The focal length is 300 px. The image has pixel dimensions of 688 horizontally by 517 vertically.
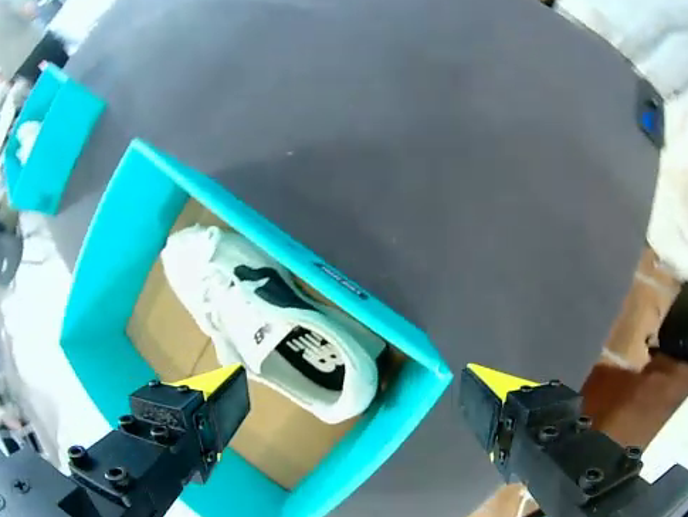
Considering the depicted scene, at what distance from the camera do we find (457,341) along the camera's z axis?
0.317 m

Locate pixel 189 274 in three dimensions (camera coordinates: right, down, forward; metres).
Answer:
(-0.160, 0.017, 0.281)

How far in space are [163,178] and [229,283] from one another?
17.5cm

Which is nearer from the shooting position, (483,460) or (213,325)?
(213,325)

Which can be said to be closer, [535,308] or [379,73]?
[535,308]

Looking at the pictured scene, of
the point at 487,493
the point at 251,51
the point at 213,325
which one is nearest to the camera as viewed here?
the point at 213,325

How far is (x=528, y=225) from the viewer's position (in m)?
0.314

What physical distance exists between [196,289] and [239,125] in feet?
0.804

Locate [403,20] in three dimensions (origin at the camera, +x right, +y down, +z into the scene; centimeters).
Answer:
(9.0, -37.7, 35.9)

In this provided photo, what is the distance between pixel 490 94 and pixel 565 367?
37.8 centimetres

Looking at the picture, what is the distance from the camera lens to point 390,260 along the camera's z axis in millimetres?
336

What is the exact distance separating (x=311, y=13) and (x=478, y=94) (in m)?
0.314

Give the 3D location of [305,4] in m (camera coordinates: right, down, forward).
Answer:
(-0.074, -0.448, 0.389)

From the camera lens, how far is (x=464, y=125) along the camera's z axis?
1.097 feet

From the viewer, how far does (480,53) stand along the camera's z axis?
33.8cm

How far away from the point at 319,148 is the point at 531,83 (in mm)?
330

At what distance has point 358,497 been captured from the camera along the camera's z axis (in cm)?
31.3

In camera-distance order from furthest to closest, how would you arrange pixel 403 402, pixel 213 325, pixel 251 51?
pixel 251 51 > pixel 213 325 > pixel 403 402

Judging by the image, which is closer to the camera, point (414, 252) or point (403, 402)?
point (403, 402)

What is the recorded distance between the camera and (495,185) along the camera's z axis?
1.061 ft

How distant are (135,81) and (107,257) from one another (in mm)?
429

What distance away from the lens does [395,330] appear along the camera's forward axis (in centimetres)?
21.0

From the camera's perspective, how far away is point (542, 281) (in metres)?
0.306
